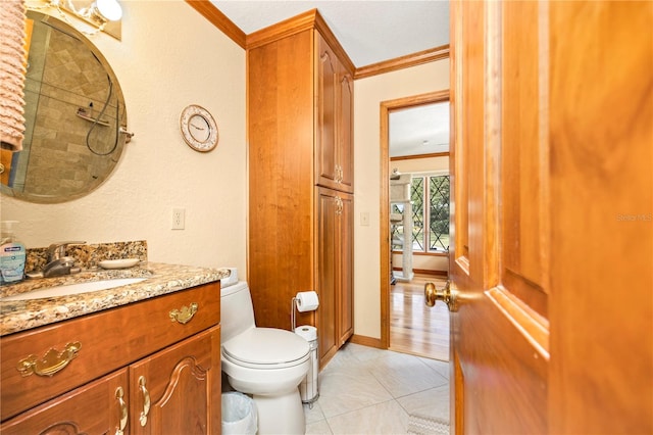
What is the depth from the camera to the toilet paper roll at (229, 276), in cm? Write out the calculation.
Edge pixels: (229, 267), (229, 286)
Physical span parallel to the image plane ≈ 10.4 cm
Apparent span = 286 − 267 = 19 px
Focal length ≈ 270 px
Depth = focal length × physical span ÷ apparent span = 270 × 10.4 ÷ 19 = 147.8 cm
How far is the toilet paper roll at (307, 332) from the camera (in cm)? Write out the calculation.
Edge pixels: (294, 332), (317, 332)
Physical span parallel to the image plane ≈ 13.2 cm
Apparent span = 317 − 294 = 23 px
Depth = focal length × physical span ÷ apparent span = 270 × 13.2 ÷ 23 = 155.0 cm
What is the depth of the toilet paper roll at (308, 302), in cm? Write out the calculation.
Edge pixels: (294, 300), (319, 300)
Physical span parallel to the image plane ≈ 14.5 cm
Apparent span = 319 − 294 = 25 px
Depth = focal length × physical span ÷ apparent span = 270 × 14.5 ÷ 25 = 156.6 cm
